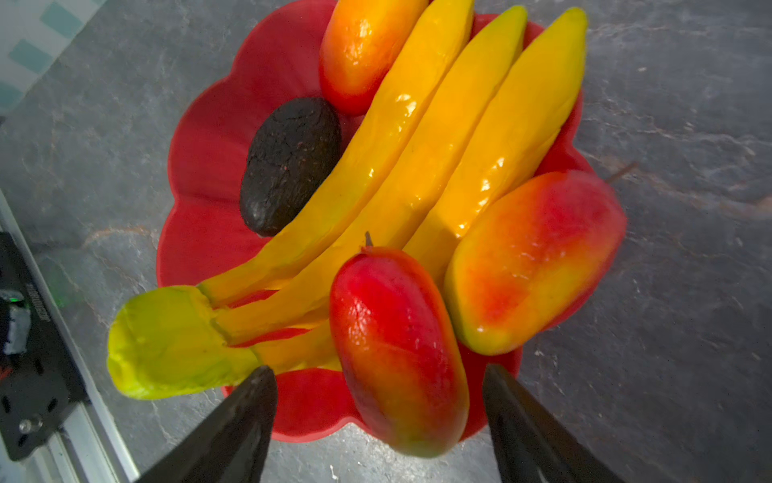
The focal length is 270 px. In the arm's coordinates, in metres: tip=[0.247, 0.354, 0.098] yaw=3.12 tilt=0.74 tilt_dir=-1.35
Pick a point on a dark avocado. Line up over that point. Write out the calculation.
Dark avocado: at (293, 156)
Where the gripper would land: (376, 385)
Error right in the picture ≈ -0.060 m
Error up in the picture ≈ 0.108 m
Picture right, in the arm's axes = (cos(yaw), sin(yaw)) = (cos(3.12), sin(3.12)) = (-1.000, 0.022)
Picture up, in the arm's axes = (-sin(yaw), cos(yaw)) = (-0.022, -1.000)
Move = error right × picture right + error up × picture up = -0.060 × (-1.000, 0.022) + 0.108 × (-0.022, -1.000) = (0.058, -0.109) m
Goal = tip + move = (0.247, 0.354) + (0.058, -0.109) = (0.305, 0.245) m
Distance to move = √(0.058² + (-0.109)²) = 0.123 m
Lined up before the move (within 0.02 m)? 0.123 ≥ 0.02, so no
